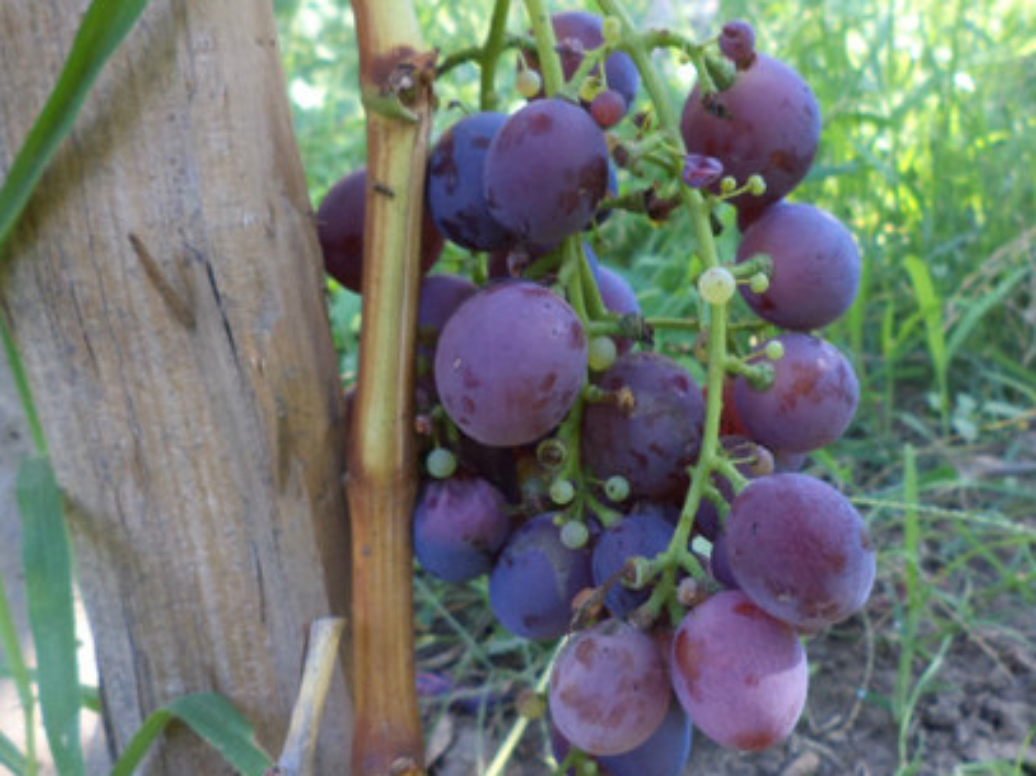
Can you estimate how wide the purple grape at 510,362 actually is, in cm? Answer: 2.2 centimeters
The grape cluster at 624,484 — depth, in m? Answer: 0.257 meters
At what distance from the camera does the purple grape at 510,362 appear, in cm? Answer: 24.0 centimeters
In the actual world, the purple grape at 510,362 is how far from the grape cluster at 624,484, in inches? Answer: 1.1 inches
